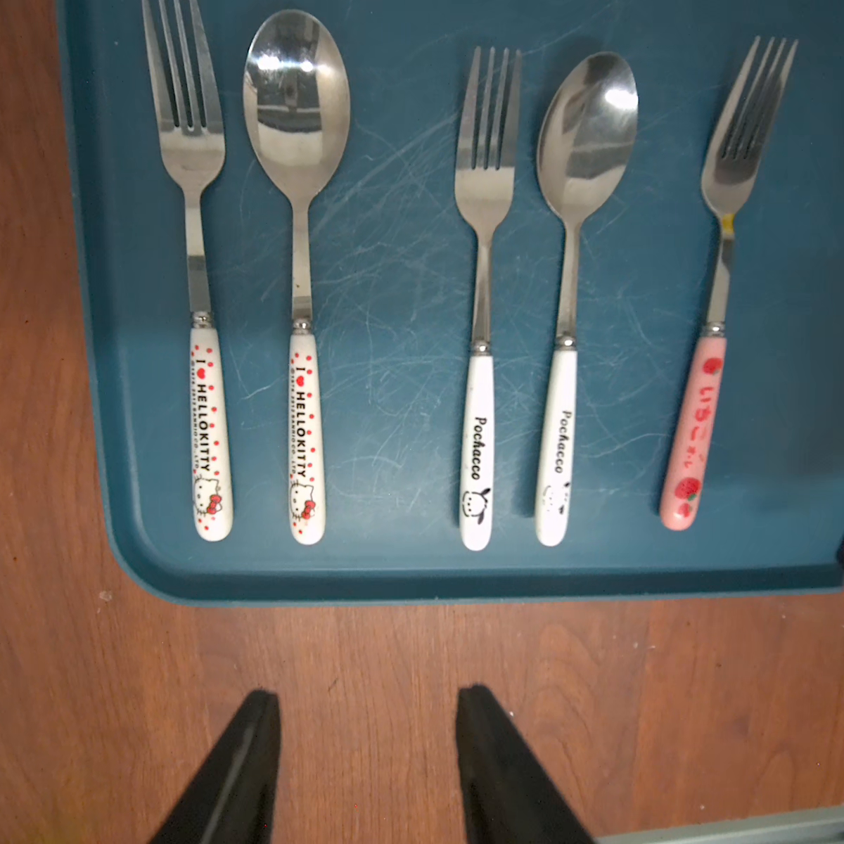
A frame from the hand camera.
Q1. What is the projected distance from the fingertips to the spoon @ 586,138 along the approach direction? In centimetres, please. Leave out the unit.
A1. 13.8

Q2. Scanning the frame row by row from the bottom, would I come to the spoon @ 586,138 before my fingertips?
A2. no

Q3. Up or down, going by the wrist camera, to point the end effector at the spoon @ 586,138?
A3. up

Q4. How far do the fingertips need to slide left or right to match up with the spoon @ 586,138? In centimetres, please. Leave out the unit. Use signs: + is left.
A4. -7.8

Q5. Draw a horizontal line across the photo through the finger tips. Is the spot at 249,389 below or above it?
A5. above

